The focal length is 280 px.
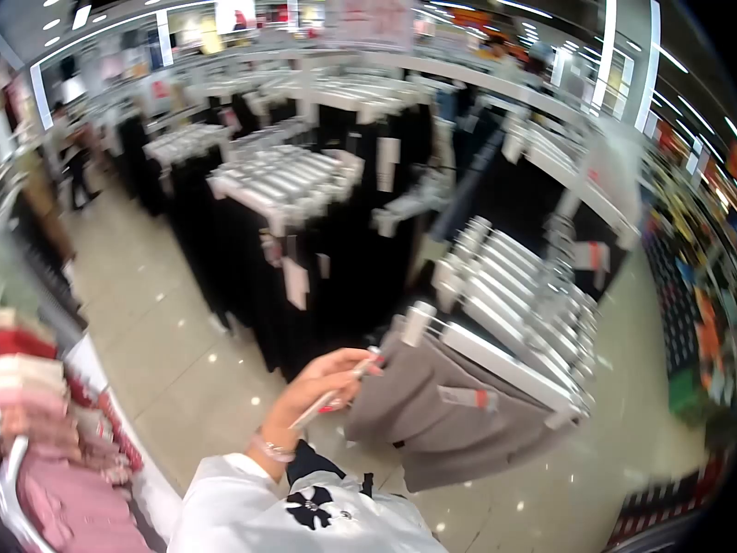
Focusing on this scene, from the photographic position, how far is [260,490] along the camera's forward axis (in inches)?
8.43

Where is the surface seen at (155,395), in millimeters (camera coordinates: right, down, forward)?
(-1175, 682, 1148)

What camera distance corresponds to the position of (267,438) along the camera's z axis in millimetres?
308

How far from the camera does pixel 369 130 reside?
53.0cm

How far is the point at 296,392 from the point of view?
0.30 meters

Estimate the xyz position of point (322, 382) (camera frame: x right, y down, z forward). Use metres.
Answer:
(-0.050, 0.119, 0.298)

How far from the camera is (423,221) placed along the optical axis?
3.246 ft

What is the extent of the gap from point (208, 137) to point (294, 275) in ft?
1.96

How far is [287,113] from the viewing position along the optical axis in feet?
2.15

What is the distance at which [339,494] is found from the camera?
27.2 centimetres

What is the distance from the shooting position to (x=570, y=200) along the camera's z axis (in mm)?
355

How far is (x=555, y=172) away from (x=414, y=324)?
0.34 metres

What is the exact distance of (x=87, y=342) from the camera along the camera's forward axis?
41.87 inches

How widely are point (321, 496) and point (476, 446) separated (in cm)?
32.7

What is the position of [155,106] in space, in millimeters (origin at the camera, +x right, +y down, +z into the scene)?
(-1478, -1237, 1303)

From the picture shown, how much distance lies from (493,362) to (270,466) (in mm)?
314

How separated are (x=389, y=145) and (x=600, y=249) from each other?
0.47 metres
